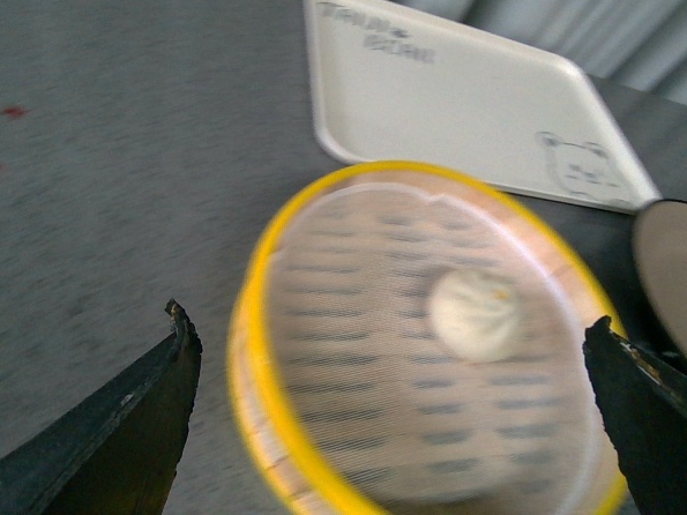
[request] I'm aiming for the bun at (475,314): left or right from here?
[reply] The answer is right.
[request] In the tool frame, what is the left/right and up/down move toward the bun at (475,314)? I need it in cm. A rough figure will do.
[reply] It's 6 cm right and 9 cm down.
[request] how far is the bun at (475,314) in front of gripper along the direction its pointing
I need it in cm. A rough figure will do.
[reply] About 13 cm, forward only.
